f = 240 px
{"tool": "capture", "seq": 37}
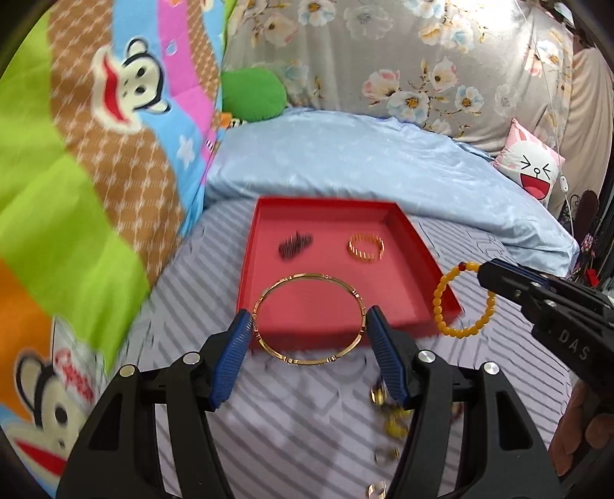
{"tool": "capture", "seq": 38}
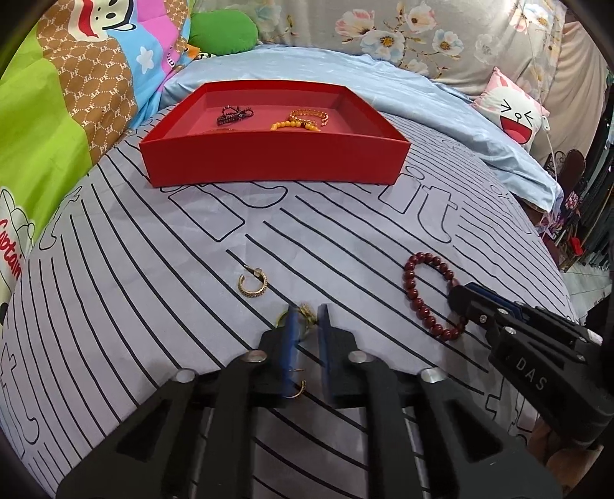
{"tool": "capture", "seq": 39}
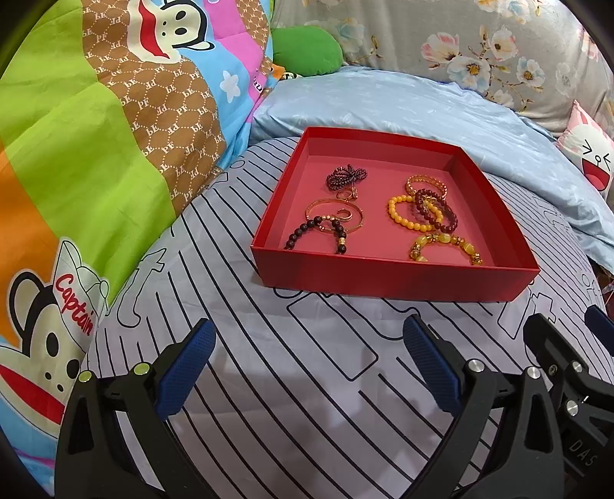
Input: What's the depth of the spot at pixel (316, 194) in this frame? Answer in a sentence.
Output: I'd estimate 0.272 meters.
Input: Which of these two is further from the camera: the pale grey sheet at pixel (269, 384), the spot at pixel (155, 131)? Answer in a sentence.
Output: The spot at pixel (155, 131) is farther.
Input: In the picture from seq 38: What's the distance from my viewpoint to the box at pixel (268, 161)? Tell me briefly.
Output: Roughly 0.184 meters from the viewpoint.
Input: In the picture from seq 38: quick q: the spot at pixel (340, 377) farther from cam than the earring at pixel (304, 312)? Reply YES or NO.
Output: NO
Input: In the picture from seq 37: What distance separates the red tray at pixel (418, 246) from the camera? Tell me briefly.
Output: Roughly 0.315 meters from the viewpoint.
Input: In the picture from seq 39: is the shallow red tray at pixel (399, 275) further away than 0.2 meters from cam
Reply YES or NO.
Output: NO
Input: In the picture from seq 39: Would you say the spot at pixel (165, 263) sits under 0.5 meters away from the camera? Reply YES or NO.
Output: YES
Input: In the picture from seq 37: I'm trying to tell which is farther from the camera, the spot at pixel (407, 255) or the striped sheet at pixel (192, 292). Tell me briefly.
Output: The spot at pixel (407, 255), I'd say.
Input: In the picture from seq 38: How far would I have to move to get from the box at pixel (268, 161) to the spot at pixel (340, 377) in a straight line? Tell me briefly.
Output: Looks like 0.167 meters.
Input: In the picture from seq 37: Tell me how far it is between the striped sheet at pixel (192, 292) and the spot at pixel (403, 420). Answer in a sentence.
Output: The distance is about 0.285 meters.
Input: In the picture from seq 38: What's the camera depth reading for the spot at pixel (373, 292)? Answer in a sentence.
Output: It's about 0.147 meters away.
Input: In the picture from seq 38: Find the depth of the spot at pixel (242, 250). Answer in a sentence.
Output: Its depth is about 0.154 meters.
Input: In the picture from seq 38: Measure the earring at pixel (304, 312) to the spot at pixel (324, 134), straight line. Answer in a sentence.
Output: I'd say 0.131 meters.
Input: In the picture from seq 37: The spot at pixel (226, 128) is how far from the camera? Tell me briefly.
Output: Depth: 0.743 meters.
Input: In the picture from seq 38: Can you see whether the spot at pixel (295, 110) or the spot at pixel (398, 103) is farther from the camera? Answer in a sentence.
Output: The spot at pixel (398, 103) lies farther out.
